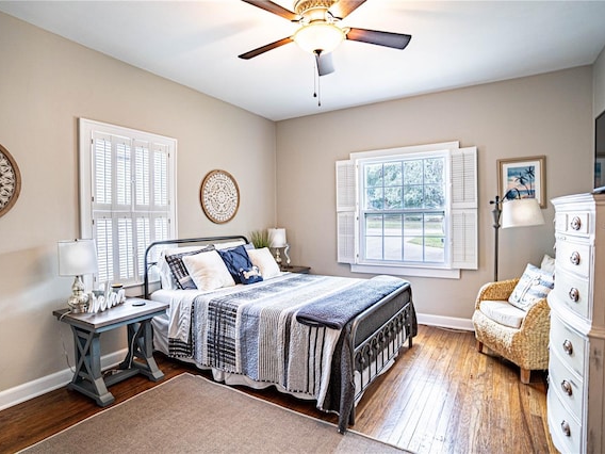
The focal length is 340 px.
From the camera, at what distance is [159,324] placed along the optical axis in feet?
10.4

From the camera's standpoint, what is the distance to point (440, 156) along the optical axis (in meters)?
4.11

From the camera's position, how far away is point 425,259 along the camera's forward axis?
427 centimetres

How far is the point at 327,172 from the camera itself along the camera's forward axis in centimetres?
487

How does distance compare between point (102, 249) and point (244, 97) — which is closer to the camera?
point (102, 249)

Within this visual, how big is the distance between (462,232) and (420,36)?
221 cm

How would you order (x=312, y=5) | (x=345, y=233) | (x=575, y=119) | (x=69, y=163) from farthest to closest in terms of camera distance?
(x=345, y=233)
(x=575, y=119)
(x=69, y=163)
(x=312, y=5)

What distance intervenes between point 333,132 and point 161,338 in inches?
133

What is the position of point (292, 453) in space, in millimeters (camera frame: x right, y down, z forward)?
(-57, 1284, 1920)

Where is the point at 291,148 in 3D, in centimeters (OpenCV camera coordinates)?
(-17, -120, 518)

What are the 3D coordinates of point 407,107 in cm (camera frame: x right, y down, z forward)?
(133, -151, 429)

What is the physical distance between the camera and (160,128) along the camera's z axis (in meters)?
3.57

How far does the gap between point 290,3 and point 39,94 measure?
6.74ft

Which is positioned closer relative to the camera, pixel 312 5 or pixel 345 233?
pixel 312 5

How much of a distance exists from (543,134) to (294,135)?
10.2 feet

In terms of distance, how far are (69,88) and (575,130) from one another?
15.8ft

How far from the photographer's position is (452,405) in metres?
2.42

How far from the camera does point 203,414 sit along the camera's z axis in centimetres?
232

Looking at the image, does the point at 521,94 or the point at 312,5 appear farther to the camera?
the point at 521,94

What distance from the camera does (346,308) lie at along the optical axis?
7.87 ft

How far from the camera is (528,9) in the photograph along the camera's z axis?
2480 mm

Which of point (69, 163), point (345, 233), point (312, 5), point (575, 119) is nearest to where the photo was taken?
point (312, 5)

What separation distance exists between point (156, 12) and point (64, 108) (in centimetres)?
111
